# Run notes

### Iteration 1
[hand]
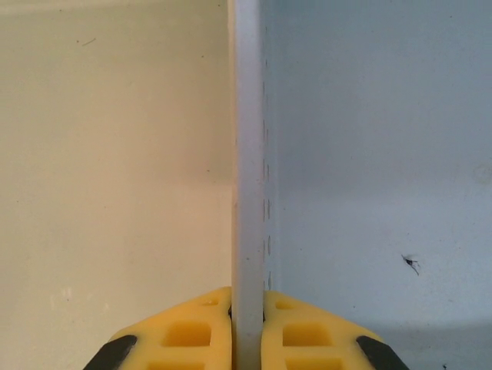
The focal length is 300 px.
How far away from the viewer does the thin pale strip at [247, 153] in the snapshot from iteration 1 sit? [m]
approx. 0.070 metres

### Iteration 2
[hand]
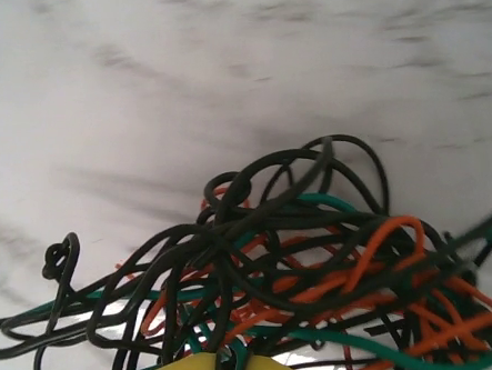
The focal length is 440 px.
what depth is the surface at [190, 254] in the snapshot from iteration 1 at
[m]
approx. 0.150 metres
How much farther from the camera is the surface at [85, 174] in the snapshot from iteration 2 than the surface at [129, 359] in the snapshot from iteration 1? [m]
0.095 metres
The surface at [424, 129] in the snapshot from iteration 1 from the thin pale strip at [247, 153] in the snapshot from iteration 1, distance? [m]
approx. 0.112 metres
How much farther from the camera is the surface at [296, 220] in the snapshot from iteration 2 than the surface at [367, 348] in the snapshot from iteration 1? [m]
0.056 metres
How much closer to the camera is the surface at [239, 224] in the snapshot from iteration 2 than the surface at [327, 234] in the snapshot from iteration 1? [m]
0.033 metres
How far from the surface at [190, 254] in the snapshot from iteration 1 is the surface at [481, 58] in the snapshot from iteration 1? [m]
approx. 0.167 metres
